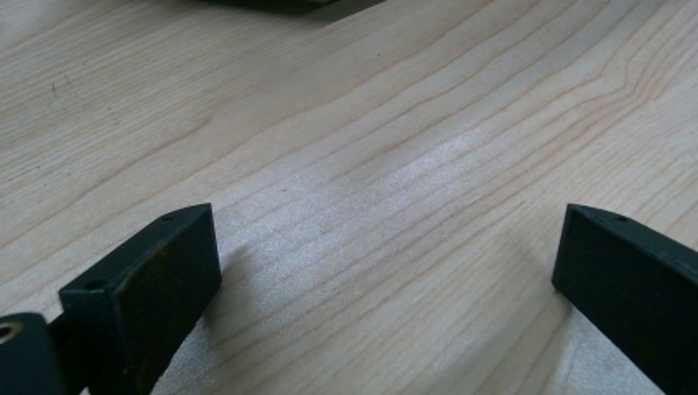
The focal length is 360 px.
Looking through the camera, the spot at pixel x=621, y=348 is about 71mm away.
The spot at pixel x=563, y=351 appears at a camera distance of 98mm.
Seen from the camera, the spot at pixel x=83, y=209 lies at a depth of 114mm.
Relative to the camera, the spot at pixel x=637, y=160 sits at a depth of 124mm.
The straight-line distance between the spot at pixel x=349, y=28 and the spot at pixel x=83, y=209 is 120mm.
The estimated depth of the spot at pixel x=580, y=328 from the camera is 91mm.
